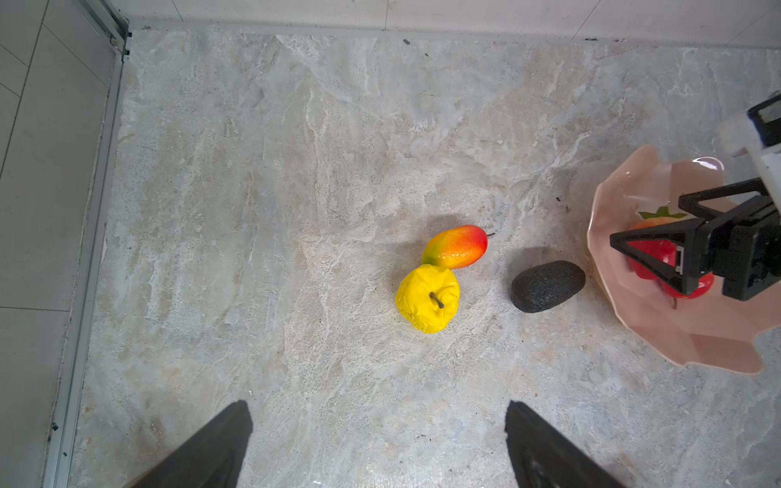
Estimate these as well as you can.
- Which side of centre would the fruit bowl located at (706,332) appear on in a copy of this photo wrongly mirrored left-to-right once, right or left? Return JSON.
- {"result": "left"}
- To centre the fruit bowl located at (706,332) in a zoomed-in view, which direction should the image itself be dragged, left or right? Return JSON.
- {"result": "left"}
